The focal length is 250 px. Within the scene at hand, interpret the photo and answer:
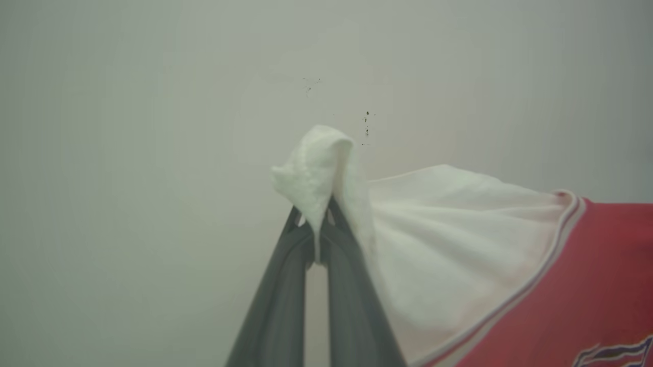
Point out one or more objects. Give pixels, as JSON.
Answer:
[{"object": "white sleeve", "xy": [449, 229]}]

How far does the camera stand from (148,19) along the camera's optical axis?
34.2 centimetres

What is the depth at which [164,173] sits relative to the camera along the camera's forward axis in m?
0.352

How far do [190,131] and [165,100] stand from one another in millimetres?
55

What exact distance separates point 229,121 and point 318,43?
18.5cm

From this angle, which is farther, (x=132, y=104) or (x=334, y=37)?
(x=334, y=37)

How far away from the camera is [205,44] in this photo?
35.8 cm

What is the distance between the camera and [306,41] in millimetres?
392

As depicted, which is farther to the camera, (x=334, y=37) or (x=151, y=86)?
(x=334, y=37)

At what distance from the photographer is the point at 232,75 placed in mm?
367

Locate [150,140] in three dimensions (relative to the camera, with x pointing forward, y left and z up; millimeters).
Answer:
(346, 243, 46)

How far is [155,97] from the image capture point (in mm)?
347

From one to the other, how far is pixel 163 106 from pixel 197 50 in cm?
9.4

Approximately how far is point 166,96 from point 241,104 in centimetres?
10.2

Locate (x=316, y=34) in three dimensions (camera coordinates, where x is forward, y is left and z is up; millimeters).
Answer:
(394, 13, 221)

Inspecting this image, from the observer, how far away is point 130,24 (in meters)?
0.337

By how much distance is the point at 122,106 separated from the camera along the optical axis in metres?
0.337
